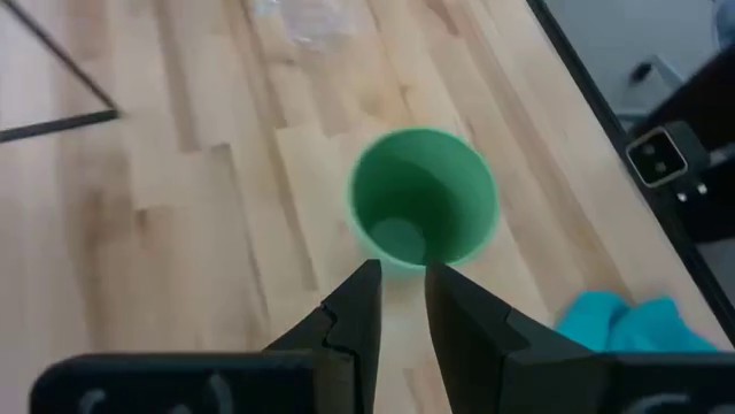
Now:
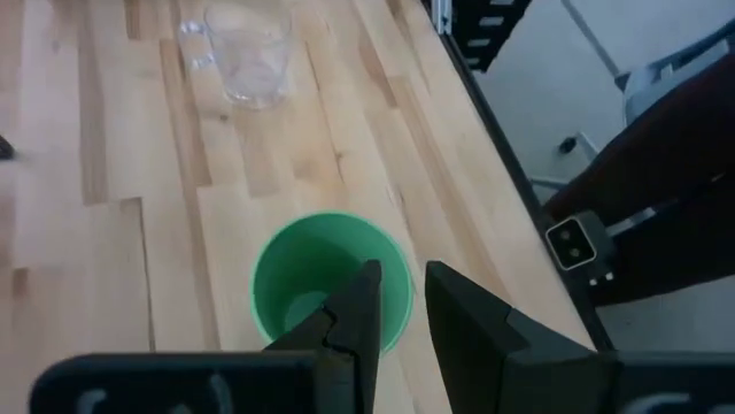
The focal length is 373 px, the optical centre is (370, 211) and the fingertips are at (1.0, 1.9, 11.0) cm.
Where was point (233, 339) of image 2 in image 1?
[324, 267]
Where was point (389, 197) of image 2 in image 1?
[458, 126]
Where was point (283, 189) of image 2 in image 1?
[353, 125]
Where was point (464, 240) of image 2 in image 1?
[537, 166]
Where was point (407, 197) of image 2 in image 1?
[475, 125]
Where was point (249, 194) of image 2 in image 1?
[323, 133]
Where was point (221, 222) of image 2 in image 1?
[300, 160]
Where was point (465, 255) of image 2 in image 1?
[540, 182]
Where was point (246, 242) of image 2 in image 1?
[325, 177]
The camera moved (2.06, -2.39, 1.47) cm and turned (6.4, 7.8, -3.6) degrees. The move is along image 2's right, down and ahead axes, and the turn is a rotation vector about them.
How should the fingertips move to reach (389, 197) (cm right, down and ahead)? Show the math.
Same point in image 1: (458, 126)
Lens distortion: small
With the camera's turn undone = (458, 126) rotated by (-6.4, -7.8, 3.6) degrees = (408, 174)
Shift in y = 174 − 197 = -23 px
Pixels from centre = 174 − 211 = -37 px
Depth = (focal length × move down − pixels from centre × move ahead) / shift = (373 × (-2.39) − (-37) × 1.47) / (-23) = (-891.47 − (-54.39)) / (-23) = -837.08 / (-23) = 36.4 cm
Right of the camera = (x − centre x) × depth / focal length = (389 − 370) × 36.4 / 373 = 1.9 cm
Down from the camera = (y − centre y) × depth / focal length = (197 − 211) × 36.4 / 373 = -1.4 cm
Offset = (right, down, depth) − fingertips = (1.9, -1.4, 36.4) − (1.0, 1.9, 11.0) = (0.9, -3.3, 25.4) cm
Would closing now pinch that exact spot? no
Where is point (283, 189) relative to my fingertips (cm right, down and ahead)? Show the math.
Same point in image 1: (353, 125)
Lens distortion: small
With the camera's turn undone = (353, 125) rotated by (-6.4, -7.8, 3.6) degrees = (306, 165)
Shift in y = 165 − 189 = -24 px
Pixels from centre = 165 − 211 = -46 px
Depth = (focal length × move down − pixels from centre × move ahead) / shift = (373 × (-2.39) − (-46) × 1.47) / (-24) = (-891.47 − (-67.62)) / (-24) = -823.85 / (-24) = 34.3 cm
Right of the camera = (x − centre x) × depth / focal length = (283 − 370) × 34.3 / 373 = -8.0 cm
Down from the camera = (y − centre y) × depth / focal length = (189 − 211) × 34.3 / 373 = -2.0 cm
Offset = (right, down, depth) − fingertips = (-8.0, -2.0, 34.3) − (1.0, 1.9, 11.0) = (-9.0, -3.9, 23.3) cm
Would closing now pinch that exact spot? no
